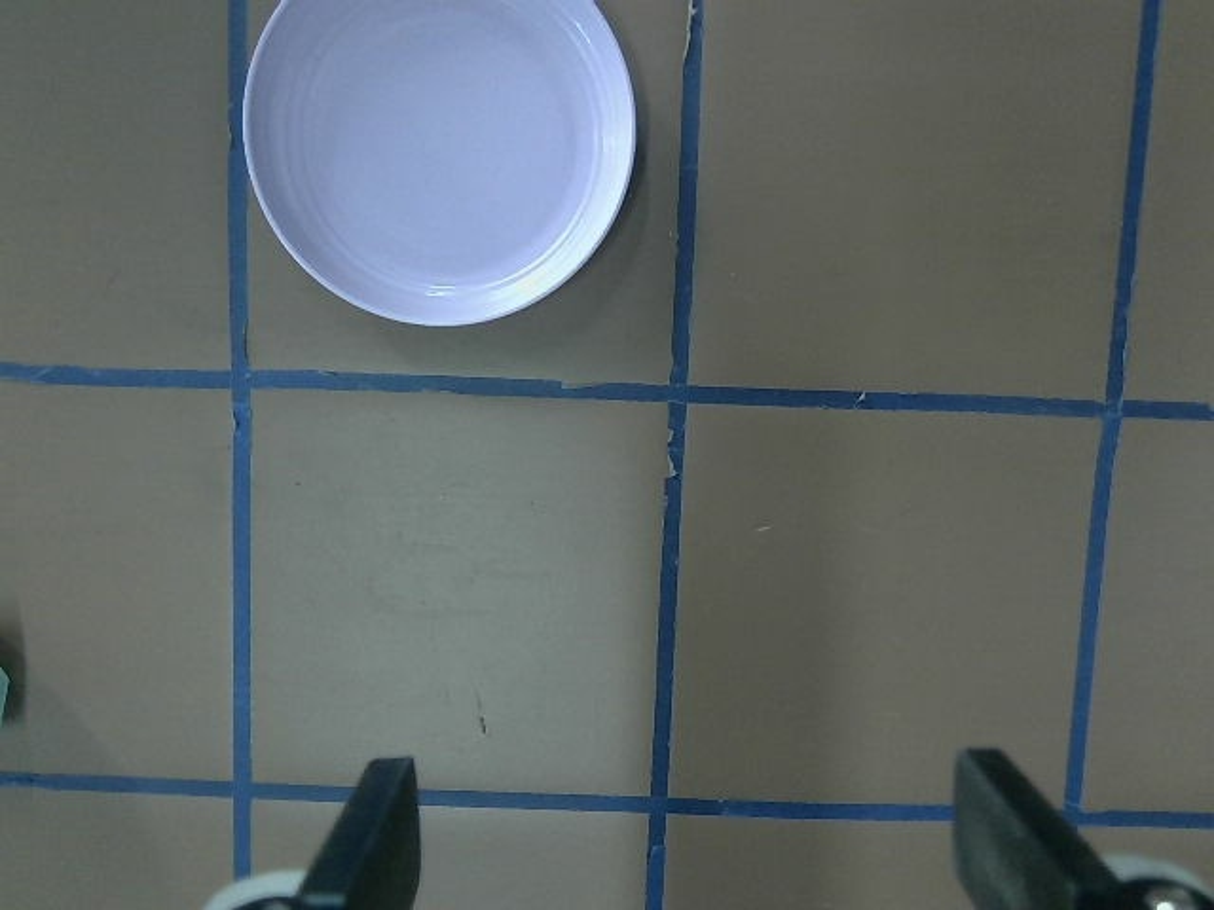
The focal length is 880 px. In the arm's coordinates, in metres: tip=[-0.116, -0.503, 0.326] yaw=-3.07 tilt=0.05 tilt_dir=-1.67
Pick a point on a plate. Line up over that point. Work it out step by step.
Plate: at (441, 146)
Spot straight below the gripper: (634, 524)
Error right in the picture ≈ -0.100 m
Error up in the picture ≈ 0.209 m
Picture right, in the arm's axes = (cos(yaw), sin(yaw)) = (cos(-3.07), sin(-3.07)) = (-0.997, -0.072)
Picture up, in the arm's axes = (-sin(yaw), cos(yaw)) = (0.072, -0.997)
Move = error right × picture right + error up × picture up = -0.100 × (-0.997, -0.072) + 0.209 × (0.072, -0.997) = (0.115, -0.201) m
New position = tip + move = (-0.116, -0.503) + (0.115, -0.201) = (-0.001, -0.704) m
Distance to move = √(0.115² + (-0.201)²) = 0.232 m
Already lined up (within 0.02 m)? 0.232 ≥ 0.02, so no
